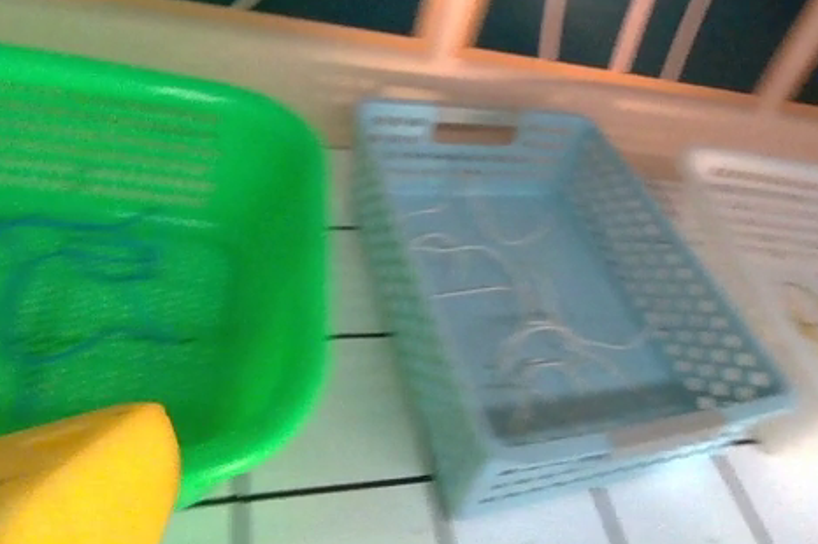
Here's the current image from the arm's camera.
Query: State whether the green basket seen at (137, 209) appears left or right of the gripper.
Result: Left
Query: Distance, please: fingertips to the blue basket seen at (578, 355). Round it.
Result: 16 in
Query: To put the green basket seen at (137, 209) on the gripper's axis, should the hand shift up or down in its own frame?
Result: Down
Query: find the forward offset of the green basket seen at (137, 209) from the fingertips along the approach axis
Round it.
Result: 13 in
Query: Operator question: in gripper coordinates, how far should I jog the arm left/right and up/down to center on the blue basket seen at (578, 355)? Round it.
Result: Right by 2 in and down by 10 in
